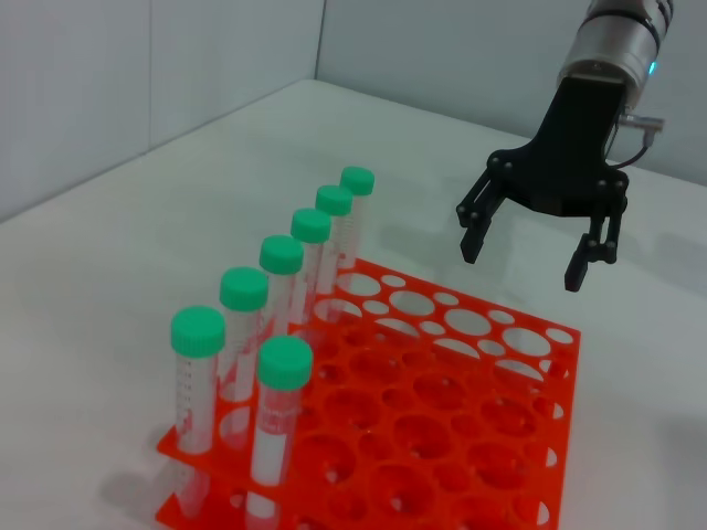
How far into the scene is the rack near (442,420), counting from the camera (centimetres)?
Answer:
34.1 centimetres
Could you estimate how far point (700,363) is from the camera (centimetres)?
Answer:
51.4 centimetres
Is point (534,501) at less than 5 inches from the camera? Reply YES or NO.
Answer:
NO
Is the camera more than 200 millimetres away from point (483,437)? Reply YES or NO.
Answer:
YES
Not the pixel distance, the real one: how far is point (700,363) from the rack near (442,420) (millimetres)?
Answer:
280 millimetres
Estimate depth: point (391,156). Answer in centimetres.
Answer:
76.2 centimetres
